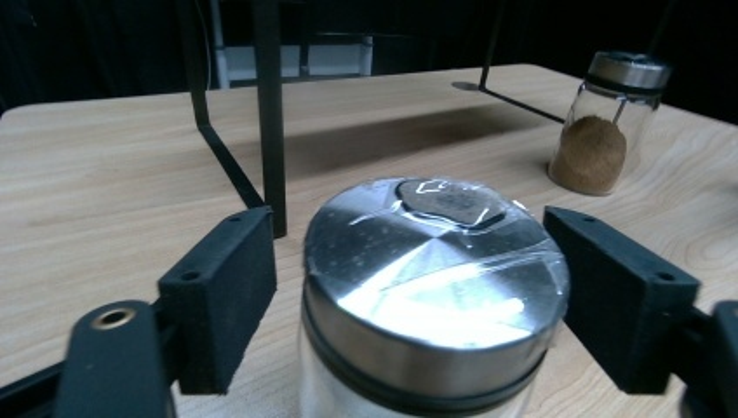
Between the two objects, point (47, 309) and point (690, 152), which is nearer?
point (47, 309)

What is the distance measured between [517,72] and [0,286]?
0.560 meters

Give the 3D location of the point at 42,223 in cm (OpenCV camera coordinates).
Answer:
(-18.0, 0.8, 20.6)

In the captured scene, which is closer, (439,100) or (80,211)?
(80,211)

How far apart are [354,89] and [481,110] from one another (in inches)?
5.37

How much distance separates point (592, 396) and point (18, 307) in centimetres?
24.2

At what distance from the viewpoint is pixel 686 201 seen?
0.270 meters

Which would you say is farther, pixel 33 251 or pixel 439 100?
pixel 439 100

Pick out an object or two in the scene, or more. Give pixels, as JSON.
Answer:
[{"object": "lid", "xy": [436, 269]}]

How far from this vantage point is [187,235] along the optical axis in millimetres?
208

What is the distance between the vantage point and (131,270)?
0.603ft

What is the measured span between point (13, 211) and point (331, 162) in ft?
0.620

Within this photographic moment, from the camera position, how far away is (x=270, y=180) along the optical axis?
192mm

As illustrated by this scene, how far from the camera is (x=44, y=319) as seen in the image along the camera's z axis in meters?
0.158

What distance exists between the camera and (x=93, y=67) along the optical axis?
63.10 inches

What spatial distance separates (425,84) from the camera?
17.56 inches

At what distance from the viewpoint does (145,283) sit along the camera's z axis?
0.178 m

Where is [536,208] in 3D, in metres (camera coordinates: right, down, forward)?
(0.112, -0.001, 0.252)
